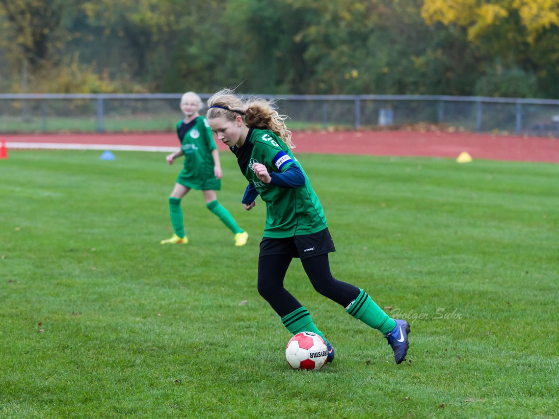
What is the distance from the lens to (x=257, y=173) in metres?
8.72

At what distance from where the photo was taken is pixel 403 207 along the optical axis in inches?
958

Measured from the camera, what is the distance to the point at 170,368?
31.5 feet

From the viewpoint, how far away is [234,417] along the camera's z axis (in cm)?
801

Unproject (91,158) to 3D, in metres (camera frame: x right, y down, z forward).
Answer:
(-5.24, -1.43, 41.31)

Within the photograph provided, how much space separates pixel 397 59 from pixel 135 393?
209 feet

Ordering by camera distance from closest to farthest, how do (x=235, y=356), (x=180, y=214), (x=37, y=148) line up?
(x=235, y=356)
(x=180, y=214)
(x=37, y=148)

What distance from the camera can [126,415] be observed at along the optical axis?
8.05 metres

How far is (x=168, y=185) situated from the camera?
30360mm

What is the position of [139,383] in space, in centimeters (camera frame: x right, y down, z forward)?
(-85, 106, 904)

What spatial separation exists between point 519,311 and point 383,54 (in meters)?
60.5

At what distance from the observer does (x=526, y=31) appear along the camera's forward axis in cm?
6470

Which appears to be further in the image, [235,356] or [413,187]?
[413,187]

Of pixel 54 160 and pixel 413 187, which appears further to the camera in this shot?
pixel 54 160

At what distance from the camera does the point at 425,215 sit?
74.3 feet

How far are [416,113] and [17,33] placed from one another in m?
26.4

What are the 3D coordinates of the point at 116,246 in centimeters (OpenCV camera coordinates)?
(-200, 45, 1817)

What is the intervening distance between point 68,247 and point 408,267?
4563 millimetres

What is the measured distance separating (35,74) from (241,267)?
62617 mm

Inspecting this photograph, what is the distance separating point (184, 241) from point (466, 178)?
14.0 metres

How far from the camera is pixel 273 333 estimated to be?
11187 millimetres

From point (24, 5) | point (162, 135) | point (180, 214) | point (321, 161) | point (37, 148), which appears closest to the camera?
point (180, 214)

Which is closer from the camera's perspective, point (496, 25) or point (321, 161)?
point (321, 161)
